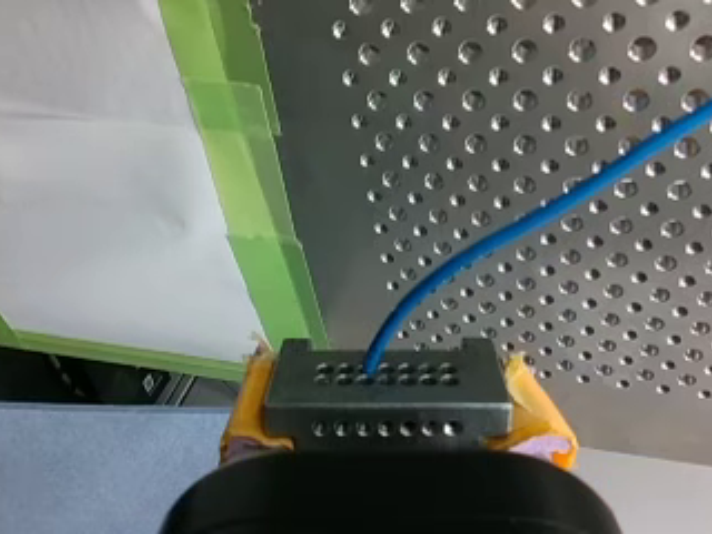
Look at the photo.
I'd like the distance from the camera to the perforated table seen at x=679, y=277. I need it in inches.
11.8
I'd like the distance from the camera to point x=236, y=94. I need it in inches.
11.9
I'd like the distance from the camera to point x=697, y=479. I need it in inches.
18.9
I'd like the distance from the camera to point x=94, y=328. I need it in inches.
19.4
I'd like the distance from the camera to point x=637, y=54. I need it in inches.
9.4
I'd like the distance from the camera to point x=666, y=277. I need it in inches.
11.8
